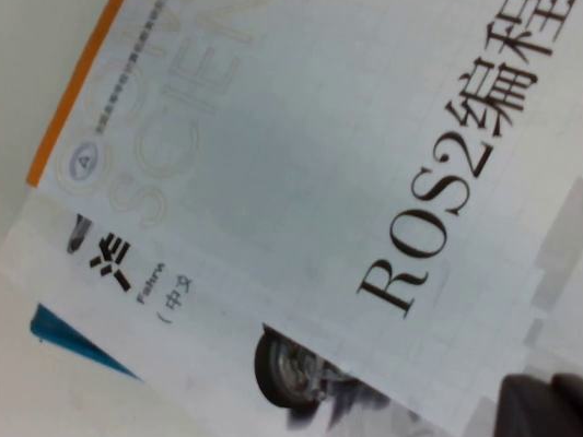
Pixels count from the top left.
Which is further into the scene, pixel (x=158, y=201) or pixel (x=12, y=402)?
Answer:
I think pixel (x=12, y=402).
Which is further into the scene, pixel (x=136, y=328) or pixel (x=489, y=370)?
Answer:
I think pixel (x=136, y=328).
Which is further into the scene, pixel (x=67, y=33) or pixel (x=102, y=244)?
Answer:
I think pixel (x=67, y=33).
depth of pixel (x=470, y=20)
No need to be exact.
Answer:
I'd estimate 20 cm.
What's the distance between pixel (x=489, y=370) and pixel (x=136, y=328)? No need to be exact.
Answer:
Estimated: 13 cm.
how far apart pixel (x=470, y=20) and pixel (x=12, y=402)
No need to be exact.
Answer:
approx 30 cm
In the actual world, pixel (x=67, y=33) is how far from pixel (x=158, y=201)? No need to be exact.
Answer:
roughly 20 cm
